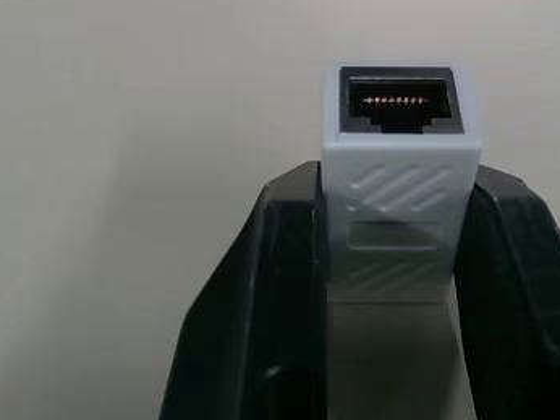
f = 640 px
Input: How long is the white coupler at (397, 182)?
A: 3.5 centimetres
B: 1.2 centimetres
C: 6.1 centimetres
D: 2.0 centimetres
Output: A
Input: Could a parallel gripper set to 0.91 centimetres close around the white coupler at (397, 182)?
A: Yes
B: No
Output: B
